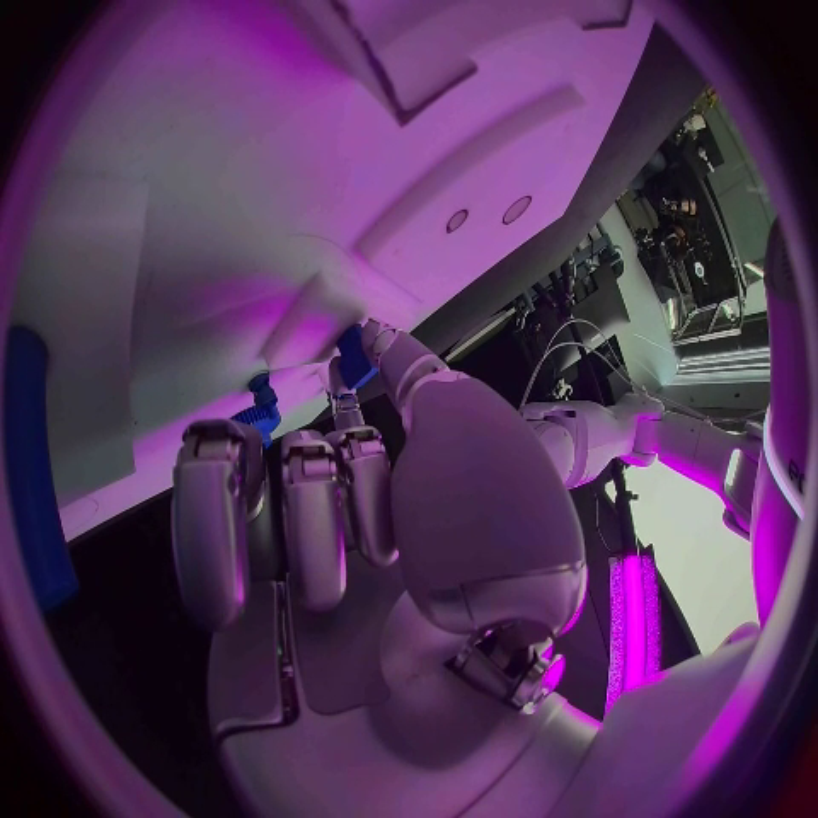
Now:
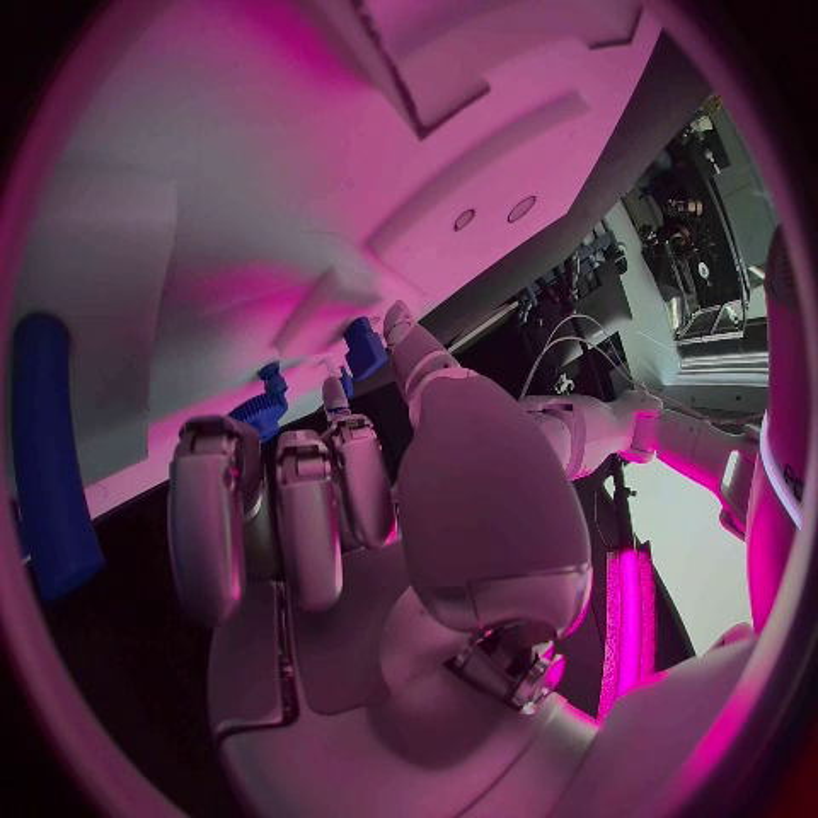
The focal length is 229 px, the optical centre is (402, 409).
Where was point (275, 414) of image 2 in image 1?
[267, 427]
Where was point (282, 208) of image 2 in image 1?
[262, 210]
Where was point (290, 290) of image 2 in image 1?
[276, 297]
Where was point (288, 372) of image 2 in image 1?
[278, 383]
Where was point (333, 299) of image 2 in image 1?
[321, 306]
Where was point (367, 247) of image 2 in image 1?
[355, 251]
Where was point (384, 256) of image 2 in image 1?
[373, 260]
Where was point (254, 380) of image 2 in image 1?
[243, 392]
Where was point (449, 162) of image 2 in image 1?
[439, 159]
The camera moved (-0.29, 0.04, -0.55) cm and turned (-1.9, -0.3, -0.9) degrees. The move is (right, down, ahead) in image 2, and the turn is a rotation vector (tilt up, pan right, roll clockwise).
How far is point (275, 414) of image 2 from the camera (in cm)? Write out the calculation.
Same point in image 1: (267, 427)
Lens distortion: too large to triangulate
Depth by eye ≈ 16.5 cm
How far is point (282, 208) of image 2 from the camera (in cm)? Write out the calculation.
Same point in image 1: (262, 210)
Lens distortion: too large to triangulate
Depth by eye ≈ 5.0 cm
